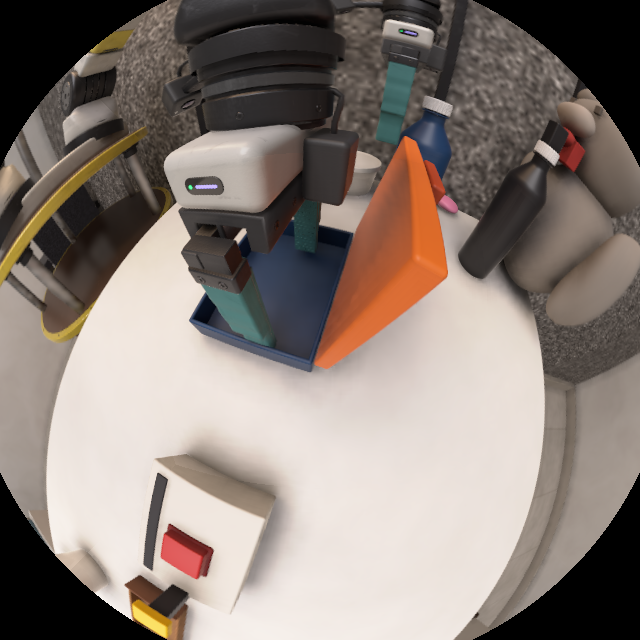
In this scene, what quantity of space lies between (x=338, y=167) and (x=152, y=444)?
264 mm

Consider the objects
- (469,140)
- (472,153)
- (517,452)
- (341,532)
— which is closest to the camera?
(341,532)

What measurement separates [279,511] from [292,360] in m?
0.135

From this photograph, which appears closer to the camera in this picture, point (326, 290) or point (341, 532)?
point (341, 532)

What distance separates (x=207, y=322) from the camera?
0.197 meters

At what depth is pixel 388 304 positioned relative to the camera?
0.066 meters

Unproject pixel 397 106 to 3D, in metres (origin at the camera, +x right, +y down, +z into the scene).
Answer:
(0.075, -0.207, 0.123)

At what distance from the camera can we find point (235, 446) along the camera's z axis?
15.1 centimetres

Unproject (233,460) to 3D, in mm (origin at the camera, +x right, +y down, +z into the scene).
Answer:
(-74, 120, 145)

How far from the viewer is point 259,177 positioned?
5.6 cm

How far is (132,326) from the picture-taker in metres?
0.193

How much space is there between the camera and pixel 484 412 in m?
0.168

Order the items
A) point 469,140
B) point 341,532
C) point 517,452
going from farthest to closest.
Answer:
1. point 469,140
2. point 517,452
3. point 341,532

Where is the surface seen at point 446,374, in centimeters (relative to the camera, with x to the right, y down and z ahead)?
(13.0, 5.6, 18.9)

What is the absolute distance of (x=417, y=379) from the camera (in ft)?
0.610

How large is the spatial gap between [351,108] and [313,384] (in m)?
0.486

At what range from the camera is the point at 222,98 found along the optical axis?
0.043 meters

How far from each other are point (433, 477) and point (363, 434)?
8.7 cm

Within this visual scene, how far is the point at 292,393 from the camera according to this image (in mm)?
176

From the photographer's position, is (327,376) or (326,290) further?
(326,290)

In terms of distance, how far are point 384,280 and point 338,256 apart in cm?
19.2

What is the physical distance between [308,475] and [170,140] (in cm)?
83.0

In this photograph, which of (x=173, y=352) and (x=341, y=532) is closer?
(x=341, y=532)
